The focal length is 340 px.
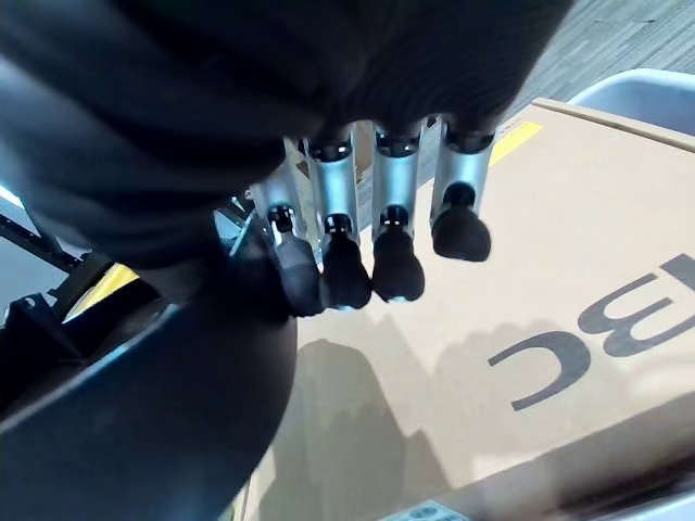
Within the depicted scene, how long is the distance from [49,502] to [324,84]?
101mm

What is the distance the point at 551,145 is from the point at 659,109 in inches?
6.25

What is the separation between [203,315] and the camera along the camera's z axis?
0.289 ft

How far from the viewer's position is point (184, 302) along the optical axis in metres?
0.086

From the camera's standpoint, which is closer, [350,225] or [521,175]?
[350,225]

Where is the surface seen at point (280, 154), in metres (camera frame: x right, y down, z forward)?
(-0.010, -0.025, 0.069)

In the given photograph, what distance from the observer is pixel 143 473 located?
8.0 cm

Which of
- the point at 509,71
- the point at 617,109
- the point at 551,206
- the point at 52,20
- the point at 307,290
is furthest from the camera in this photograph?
the point at 617,109

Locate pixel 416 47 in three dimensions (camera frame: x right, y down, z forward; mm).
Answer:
(16, -42, 63)

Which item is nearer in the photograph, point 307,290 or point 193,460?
point 193,460

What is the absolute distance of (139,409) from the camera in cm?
7.9

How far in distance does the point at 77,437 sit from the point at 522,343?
25.9 cm

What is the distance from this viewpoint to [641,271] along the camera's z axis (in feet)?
0.734

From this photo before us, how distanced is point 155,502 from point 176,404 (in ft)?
0.073

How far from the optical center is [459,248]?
0.103 metres

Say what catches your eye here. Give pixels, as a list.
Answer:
- cardboard box (522,326)

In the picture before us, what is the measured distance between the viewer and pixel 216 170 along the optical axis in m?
0.064

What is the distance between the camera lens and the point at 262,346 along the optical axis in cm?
10.4
